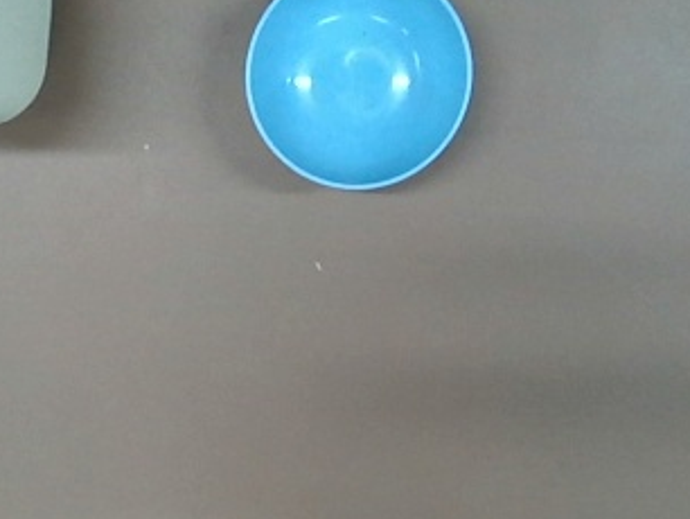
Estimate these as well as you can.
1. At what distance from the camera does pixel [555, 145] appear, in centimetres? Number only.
59.8
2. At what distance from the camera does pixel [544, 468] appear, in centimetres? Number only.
62.5
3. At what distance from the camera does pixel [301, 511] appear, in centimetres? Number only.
61.6
